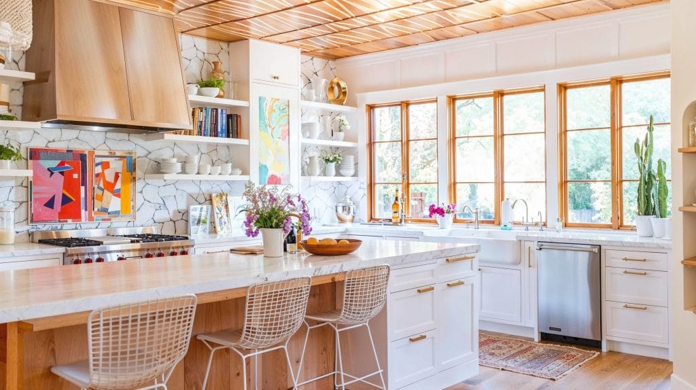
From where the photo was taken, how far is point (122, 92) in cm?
482

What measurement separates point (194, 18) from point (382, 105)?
246cm

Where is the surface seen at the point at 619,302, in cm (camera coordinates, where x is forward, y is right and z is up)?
(482, 205, -81)

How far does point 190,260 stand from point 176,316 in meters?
1.11

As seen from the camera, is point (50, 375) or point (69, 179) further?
point (69, 179)

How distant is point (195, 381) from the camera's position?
3.15 m

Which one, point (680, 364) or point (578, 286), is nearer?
point (680, 364)

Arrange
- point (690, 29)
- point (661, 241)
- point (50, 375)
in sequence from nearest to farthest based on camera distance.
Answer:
point (50, 375) → point (690, 29) → point (661, 241)

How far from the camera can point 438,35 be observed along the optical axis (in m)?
6.21

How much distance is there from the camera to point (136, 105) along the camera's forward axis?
4.89 m

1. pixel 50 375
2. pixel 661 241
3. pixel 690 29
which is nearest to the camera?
pixel 50 375

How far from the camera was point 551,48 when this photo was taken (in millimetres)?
5754

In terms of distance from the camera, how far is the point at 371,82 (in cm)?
711

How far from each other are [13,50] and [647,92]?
5011 millimetres

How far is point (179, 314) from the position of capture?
2561 millimetres

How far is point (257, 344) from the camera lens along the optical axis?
9.40ft

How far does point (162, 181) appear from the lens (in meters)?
5.70

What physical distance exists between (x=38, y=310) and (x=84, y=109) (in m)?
2.70

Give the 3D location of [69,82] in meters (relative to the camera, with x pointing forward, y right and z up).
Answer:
(4.50, -1.96, 0.79)

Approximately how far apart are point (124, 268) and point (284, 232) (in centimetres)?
91

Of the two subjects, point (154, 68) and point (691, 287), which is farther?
point (154, 68)

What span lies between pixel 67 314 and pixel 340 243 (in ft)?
5.70

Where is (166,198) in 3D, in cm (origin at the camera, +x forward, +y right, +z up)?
(573, -162, -3)
